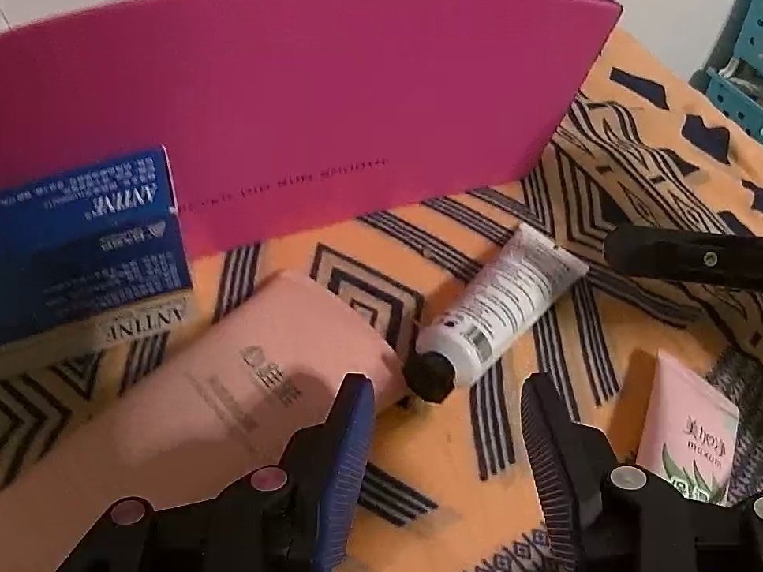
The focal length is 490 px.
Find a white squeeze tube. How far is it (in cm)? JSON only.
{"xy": [532, 271], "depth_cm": 19.0}
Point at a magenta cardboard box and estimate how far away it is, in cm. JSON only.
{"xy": [331, 43], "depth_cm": 12.7}
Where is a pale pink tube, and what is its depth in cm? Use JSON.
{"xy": [226, 403], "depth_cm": 12.0}
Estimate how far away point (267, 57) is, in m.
0.119
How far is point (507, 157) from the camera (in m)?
0.229
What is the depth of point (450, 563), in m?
0.125
